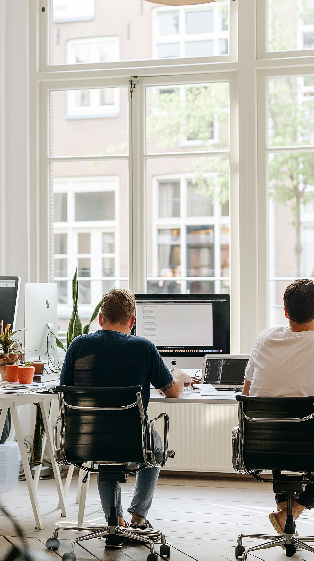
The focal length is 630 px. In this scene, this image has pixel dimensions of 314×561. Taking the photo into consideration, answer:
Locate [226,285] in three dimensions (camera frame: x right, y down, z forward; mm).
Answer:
(497, 37, 4489)

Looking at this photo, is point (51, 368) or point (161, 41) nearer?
point (51, 368)

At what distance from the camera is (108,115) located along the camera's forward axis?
4635 millimetres

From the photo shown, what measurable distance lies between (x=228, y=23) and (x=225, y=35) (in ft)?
0.25

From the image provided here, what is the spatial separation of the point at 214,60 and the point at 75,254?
169cm

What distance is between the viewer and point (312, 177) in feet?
14.2

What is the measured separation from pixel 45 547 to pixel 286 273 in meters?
2.39

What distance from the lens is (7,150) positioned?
4677 mm

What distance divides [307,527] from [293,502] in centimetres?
41

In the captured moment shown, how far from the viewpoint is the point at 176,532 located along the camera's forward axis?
3184 millimetres

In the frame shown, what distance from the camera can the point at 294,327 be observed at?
8.94 feet

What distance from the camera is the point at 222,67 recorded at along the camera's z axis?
4.39 metres

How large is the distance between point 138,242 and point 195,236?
1.36 feet

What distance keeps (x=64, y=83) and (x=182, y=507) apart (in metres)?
3.07

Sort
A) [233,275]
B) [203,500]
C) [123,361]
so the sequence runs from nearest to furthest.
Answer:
[123,361], [203,500], [233,275]

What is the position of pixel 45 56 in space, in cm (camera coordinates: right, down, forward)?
(-83, -166, 472)

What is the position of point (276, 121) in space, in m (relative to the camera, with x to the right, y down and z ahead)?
(0.82, -1.09, 4.37)

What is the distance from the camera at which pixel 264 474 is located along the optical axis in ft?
13.0

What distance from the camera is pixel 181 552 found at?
2905 millimetres

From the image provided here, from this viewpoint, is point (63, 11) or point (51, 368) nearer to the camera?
point (51, 368)

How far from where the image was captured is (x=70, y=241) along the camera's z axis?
4.73m

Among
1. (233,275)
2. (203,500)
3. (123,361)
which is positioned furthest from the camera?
(233,275)

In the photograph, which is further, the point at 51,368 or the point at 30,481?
the point at 51,368
